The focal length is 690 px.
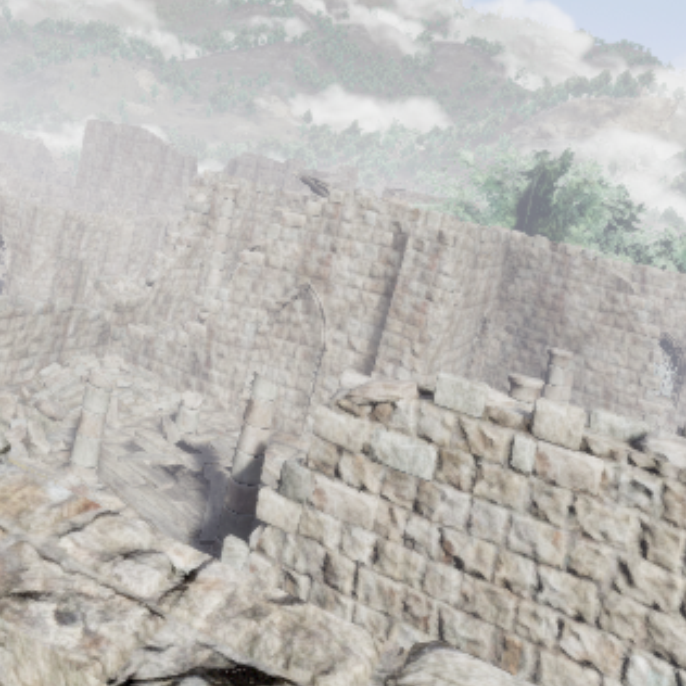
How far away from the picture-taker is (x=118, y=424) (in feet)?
58.5

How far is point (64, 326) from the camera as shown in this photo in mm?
19791

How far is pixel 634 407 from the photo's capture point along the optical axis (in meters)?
26.6

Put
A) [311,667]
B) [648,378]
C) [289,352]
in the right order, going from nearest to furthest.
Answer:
[311,667] < [289,352] < [648,378]

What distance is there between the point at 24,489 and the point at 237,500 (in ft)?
33.6

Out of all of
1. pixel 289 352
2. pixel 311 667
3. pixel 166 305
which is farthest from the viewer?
pixel 166 305

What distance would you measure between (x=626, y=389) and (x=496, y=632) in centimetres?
1972

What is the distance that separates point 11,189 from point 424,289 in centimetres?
4151

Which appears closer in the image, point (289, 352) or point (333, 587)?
point (333, 587)

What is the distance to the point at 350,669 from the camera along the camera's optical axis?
2.29 m

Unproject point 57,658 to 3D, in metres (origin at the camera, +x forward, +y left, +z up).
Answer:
(1.97, 0.79, -0.84)

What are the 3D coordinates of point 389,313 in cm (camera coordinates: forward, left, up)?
(1849, -107, 88)

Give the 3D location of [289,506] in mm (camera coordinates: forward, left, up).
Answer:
(9303, 752, -1971)

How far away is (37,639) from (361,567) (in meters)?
7.31

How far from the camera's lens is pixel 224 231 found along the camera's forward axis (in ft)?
83.7

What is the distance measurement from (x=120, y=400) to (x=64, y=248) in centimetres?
1529

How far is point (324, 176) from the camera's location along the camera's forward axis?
55.4 meters

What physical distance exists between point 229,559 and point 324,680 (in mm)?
7877

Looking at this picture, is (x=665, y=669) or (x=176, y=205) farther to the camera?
(x=176, y=205)

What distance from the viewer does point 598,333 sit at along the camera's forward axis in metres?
26.7

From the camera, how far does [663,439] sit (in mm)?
7921

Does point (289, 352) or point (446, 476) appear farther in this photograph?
point (289, 352)

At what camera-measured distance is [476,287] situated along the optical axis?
23435 millimetres
